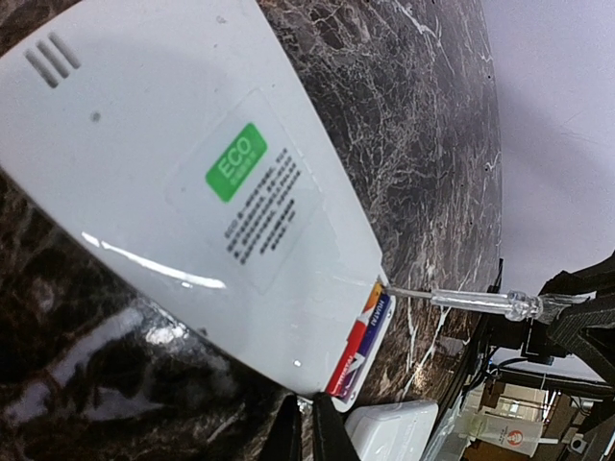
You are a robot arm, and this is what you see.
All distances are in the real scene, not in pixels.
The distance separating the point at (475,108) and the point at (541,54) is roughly 38.1 centimeters.
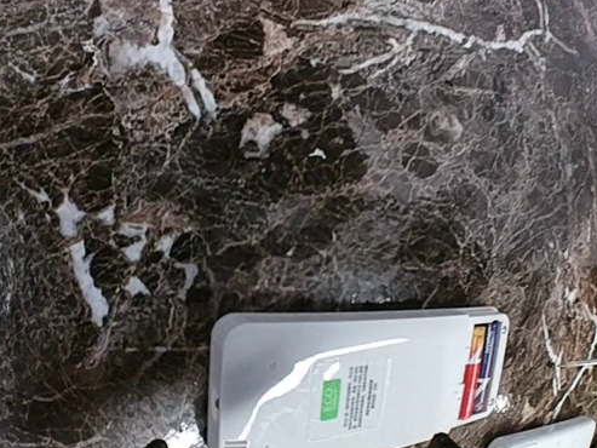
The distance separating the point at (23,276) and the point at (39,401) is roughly 4.0 centimeters.
